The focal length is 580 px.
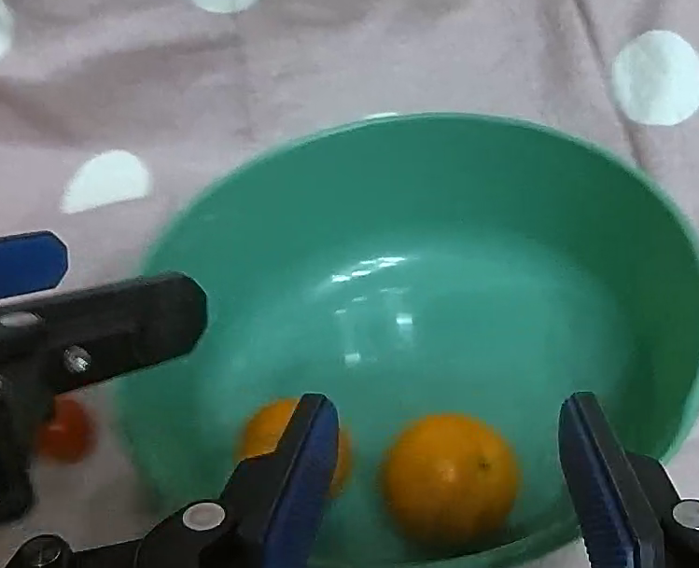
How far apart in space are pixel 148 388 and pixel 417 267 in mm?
147

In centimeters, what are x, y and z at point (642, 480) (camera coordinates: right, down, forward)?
(4.6, 3.3, 8.0)

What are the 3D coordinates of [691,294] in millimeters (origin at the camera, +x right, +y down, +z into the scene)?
(109, 4, 162)

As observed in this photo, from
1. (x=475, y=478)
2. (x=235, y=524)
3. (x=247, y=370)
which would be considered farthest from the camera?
(x=247, y=370)

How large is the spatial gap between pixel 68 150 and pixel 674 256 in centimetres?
41.2

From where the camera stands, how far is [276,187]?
10.25 inches

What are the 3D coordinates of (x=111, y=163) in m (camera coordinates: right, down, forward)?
(-0.183, -0.087, 0.404)

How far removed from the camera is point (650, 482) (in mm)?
80

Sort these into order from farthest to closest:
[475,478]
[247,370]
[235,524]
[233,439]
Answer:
[247,370]
[233,439]
[475,478]
[235,524]

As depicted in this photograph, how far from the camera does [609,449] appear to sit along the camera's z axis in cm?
9.0

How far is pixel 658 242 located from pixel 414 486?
123 millimetres

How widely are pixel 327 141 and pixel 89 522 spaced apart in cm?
20.3

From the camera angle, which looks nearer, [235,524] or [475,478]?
[235,524]

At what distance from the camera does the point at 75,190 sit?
0.396 m

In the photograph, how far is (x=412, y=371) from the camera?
0.251 meters

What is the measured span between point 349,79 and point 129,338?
33.7 cm

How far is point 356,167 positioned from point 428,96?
0.159 metres

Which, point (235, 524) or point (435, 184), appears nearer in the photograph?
point (235, 524)

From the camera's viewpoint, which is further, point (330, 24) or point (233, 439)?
point (330, 24)

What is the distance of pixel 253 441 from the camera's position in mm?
201

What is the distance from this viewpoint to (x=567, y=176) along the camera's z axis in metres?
0.230

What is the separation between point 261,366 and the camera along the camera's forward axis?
26.3 cm

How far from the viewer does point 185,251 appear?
0.235m
